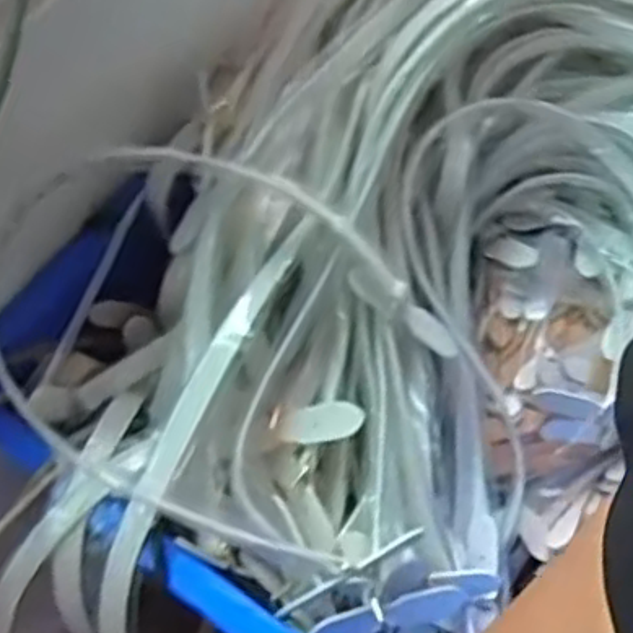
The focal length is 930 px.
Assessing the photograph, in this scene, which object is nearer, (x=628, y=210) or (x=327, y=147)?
(x=327, y=147)

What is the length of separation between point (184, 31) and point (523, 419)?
403 millimetres

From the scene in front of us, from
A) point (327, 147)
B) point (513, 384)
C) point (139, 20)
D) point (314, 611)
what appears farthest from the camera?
point (139, 20)

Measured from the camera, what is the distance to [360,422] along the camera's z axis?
0.533 meters

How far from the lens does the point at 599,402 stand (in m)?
0.619

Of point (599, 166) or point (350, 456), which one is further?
point (599, 166)

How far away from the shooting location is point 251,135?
0.560 meters

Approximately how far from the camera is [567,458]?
24.84 inches

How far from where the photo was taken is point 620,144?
0.624m

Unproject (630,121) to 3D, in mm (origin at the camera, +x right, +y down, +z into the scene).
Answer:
(217, -135, 647)

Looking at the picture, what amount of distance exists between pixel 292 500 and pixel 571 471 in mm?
219

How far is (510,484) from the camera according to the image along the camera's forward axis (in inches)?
24.11

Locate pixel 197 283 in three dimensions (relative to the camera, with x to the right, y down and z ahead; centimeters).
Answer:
(-6.6, -1.8, 51.6)

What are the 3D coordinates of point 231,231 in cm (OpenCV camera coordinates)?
(-4.9, -4.9, 54.0)

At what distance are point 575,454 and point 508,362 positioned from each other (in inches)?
3.02

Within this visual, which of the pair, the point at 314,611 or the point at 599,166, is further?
the point at 599,166

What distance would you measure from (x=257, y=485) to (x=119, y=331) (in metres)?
0.142

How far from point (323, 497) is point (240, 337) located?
118mm

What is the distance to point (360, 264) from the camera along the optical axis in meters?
0.538

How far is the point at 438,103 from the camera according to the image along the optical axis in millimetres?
625

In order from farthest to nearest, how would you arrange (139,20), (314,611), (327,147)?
1. (139,20)
2. (327,147)
3. (314,611)

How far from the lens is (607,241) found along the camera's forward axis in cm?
66.9

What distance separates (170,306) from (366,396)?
14.9 cm
